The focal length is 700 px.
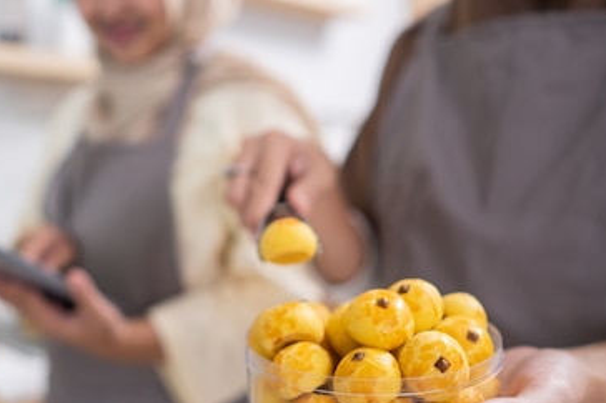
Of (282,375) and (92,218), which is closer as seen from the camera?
(282,375)

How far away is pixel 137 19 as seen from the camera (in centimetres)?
99

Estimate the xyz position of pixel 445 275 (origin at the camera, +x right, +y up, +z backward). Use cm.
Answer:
(9, -5, -47)

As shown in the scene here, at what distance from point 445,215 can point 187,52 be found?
0.66 meters

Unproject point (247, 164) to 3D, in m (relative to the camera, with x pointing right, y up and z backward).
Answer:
(-0.05, 0.03, -0.56)

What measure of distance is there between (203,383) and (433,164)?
487mm

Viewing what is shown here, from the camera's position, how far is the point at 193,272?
93cm

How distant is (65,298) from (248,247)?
34 centimetres

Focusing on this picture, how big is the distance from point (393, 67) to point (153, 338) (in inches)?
18.1

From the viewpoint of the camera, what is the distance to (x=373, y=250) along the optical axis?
2.17ft

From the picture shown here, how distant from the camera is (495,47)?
0.53 meters

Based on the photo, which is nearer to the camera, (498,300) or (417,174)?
(498,300)

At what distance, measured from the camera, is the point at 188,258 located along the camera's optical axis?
92cm

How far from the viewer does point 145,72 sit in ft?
3.38

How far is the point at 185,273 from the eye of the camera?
0.93 m

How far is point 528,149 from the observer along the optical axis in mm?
481

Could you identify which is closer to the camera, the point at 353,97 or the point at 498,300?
the point at 498,300

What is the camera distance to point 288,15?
2.35 m

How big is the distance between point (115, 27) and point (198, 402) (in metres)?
0.54

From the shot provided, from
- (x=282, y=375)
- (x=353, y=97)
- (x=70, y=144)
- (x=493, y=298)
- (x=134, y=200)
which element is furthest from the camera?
(x=353, y=97)

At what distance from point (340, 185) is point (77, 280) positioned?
37 centimetres

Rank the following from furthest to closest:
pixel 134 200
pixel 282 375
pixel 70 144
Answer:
1. pixel 70 144
2. pixel 134 200
3. pixel 282 375

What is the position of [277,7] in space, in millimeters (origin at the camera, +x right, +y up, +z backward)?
(-86, 639, -2293)
